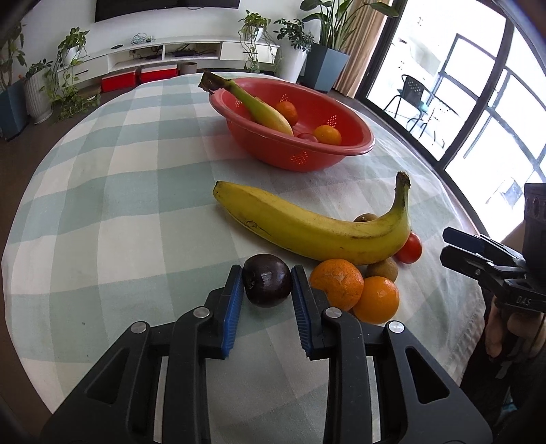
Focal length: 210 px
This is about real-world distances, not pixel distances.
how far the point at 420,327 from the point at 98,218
310 millimeters.

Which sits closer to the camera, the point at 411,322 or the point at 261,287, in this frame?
The point at 261,287.

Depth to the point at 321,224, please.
151 millimeters.

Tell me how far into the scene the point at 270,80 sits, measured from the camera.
270 millimeters.

